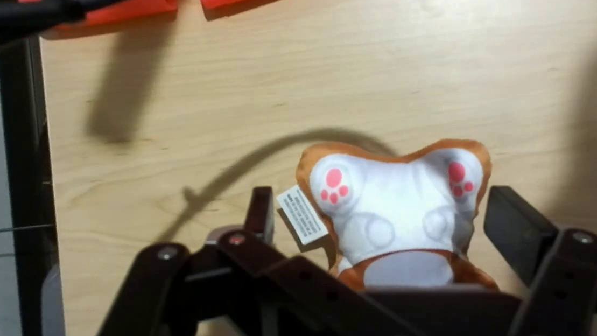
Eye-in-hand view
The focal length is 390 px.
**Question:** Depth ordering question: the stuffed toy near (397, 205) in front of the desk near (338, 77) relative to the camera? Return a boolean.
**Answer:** True

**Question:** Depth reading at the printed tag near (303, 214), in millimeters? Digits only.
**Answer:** 236

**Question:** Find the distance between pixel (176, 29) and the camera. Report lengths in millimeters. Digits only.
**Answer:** 273

